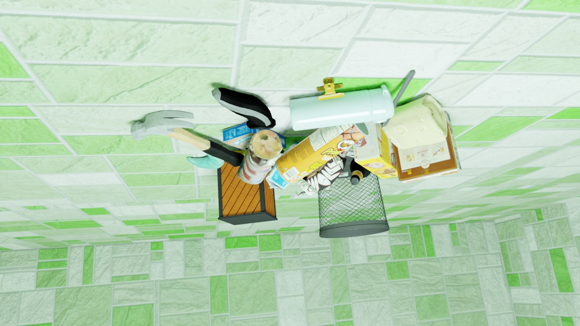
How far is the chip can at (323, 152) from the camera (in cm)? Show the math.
Edges: (270, 186), (362, 123)
Real size across the line of sight ~ 25.5 cm
Size in the image = sqrt((362 - 270)**2 + (186 - 123)**2) = 112 px
Focal length ~ 420 px
Depth = focal length * real size / size in the image = 420 * 25.5 / 112 = 95.6 cm
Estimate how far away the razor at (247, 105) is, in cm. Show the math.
Edges: (222, 87), (271, 128)
Real size across the line of sight ~ 12.5 cm
Size in the image = sqrt((271 - 222)**2 + (128 - 87)**2) = 64 px
Depth = focal length * real size / size in the image = 420 * 12.5 / 64 = 82.0 cm
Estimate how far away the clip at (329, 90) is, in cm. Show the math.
Edges: (317, 87), (342, 87)
Real size across the line of sight ~ 4.7 cm
Size in the image = 342 - 317 = 25 px
Depth = focal length * real size / size in the image = 420 * 4.7 / 25 = 79.0 cm
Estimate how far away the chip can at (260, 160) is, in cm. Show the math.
Edges: (271, 130), (249, 184)
Real size across the line of sight ~ 14.1 cm
Size in the image = sqrt((271 - 249)**2 + (184 - 130)**2) = 58 px
Depth = focal length * real size / size in the image = 420 * 14.1 / 58 = 102.1 cm
